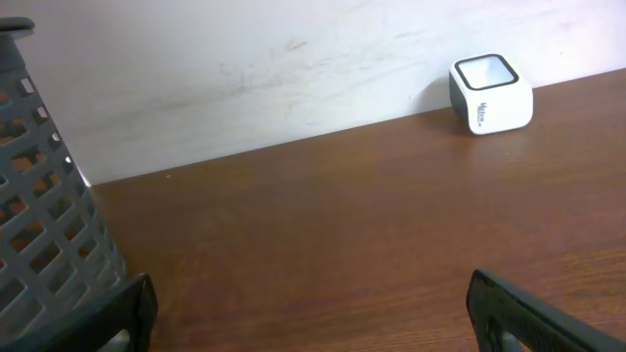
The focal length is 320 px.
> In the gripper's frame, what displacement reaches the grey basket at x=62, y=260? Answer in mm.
Left 208 mm, down 105 mm, forward 131 mm.
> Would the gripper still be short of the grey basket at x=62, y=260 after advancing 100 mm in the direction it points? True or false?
True.
